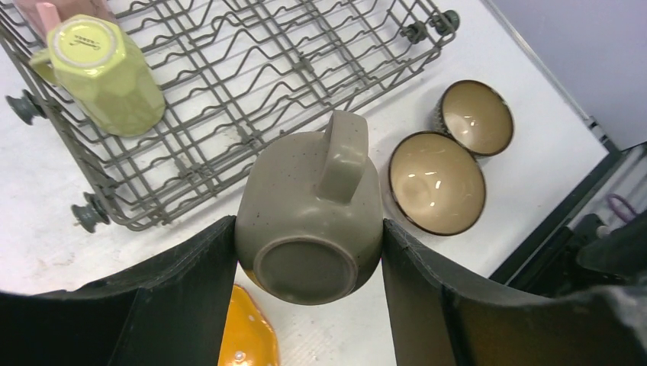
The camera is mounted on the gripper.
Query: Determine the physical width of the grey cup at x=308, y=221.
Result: 58 millimetres
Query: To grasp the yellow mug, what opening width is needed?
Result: 76 millimetres
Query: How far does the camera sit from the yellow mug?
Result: 283 millimetres
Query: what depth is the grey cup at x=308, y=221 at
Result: 116 millimetres
